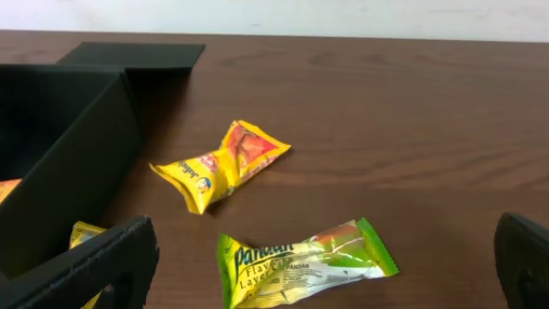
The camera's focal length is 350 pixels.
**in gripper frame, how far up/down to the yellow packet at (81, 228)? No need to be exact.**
Move the gripper 11cm down.

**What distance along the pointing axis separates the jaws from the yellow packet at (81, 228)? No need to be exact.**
Roughly 12cm ahead of the tips.

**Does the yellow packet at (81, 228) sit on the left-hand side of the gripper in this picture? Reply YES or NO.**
YES

